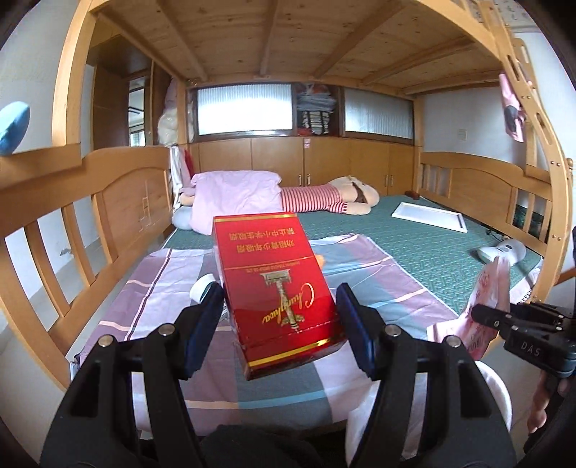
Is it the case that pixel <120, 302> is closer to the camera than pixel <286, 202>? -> Yes
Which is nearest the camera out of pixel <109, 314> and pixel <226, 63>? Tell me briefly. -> Pixel <109, 314> sits closer.
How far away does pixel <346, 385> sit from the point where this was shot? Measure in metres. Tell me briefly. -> Approximately 0.322 m.
